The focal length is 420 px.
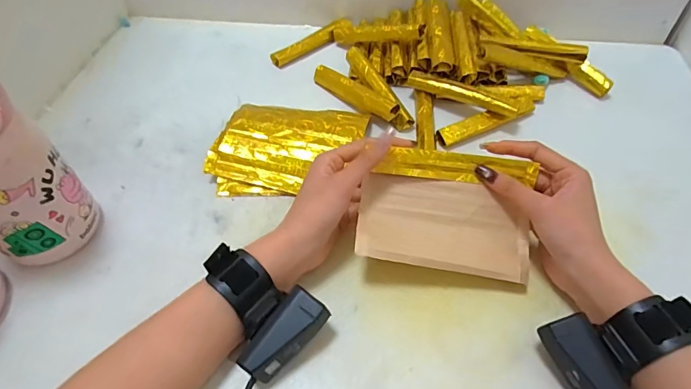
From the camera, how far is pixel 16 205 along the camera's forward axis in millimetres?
320

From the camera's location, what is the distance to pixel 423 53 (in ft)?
1.681

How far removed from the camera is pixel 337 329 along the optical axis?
34.3 centimetres

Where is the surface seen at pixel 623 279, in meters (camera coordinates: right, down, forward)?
(0.206, 0.063, 0.310)

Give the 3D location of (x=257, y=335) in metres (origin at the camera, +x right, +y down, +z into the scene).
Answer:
(-0.065, 0.103, 0.308)

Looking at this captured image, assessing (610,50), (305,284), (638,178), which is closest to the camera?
(305,284)

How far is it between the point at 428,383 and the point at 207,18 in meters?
0.585

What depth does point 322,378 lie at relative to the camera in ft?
1.052

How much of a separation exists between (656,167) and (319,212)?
375 millimetres

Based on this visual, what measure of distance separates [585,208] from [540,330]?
0.106m

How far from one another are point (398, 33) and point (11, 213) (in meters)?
0.439

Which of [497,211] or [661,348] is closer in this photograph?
[661,348]

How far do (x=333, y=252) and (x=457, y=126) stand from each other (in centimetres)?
20.6

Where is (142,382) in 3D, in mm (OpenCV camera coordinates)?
(-132, 122, 273)

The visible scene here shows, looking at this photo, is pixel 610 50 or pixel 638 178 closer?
pixel 638 178

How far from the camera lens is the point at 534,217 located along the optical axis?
1.130 feet

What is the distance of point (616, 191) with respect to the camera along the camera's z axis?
1.479 ft

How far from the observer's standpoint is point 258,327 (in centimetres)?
31.0

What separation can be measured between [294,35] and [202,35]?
0.429 feet

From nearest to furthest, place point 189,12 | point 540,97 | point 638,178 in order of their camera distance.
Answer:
point 638,178, point 540,97, point 189,12

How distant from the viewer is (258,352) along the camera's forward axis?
30.2 centimetres

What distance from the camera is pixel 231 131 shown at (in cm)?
44.7

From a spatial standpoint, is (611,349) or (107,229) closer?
(611,349)
